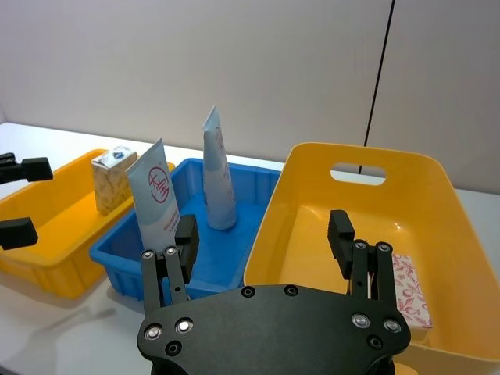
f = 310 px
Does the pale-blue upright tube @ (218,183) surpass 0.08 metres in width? no
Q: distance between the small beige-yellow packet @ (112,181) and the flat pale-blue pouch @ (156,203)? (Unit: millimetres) about 154 millimetres
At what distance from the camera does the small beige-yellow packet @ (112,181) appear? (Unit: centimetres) about 42.4 centimetres
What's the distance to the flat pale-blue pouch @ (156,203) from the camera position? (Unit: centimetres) about 30.7 centimetres
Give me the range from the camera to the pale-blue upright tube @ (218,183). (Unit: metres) about 0.396 metres
